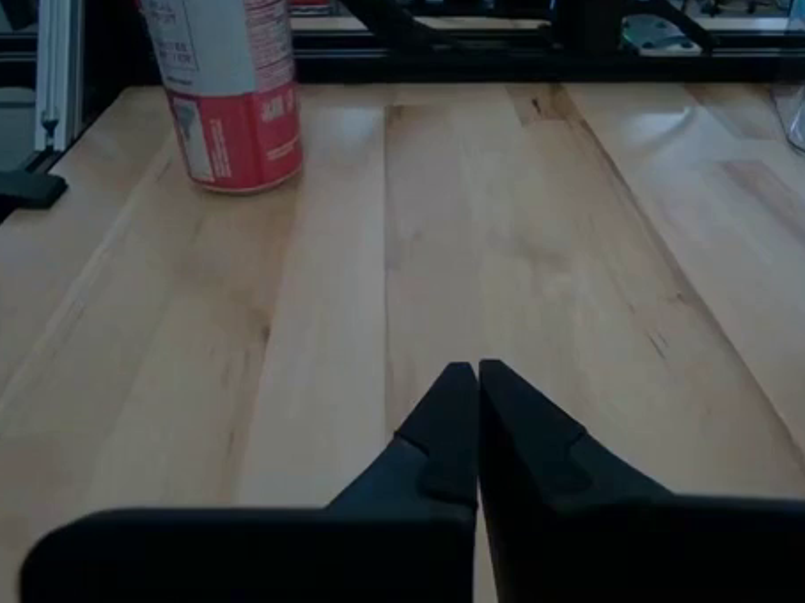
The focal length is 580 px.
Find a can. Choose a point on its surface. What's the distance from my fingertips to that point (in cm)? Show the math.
Where the fingertips would meet: at (458, 386), depth ≈ 10.9 cm
Can: at (218, 71), depth ≈ 26.6 cm
Forward = object depth - fingertip depth = 26.6 - 10.9 = 15.7 cm
Right of the fingertips ≈ -9.5 cm
Down from the fingertips ≈ -11.8 cm
Straight-line distance = sqrt(forward^2 + right^2 + down^2) = sqrt(15.7^2 + (-9.5)^2 + (-11.8)^2) = 21.8 cm
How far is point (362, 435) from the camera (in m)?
0.196
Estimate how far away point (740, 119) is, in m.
0.398
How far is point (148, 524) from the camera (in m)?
0.035
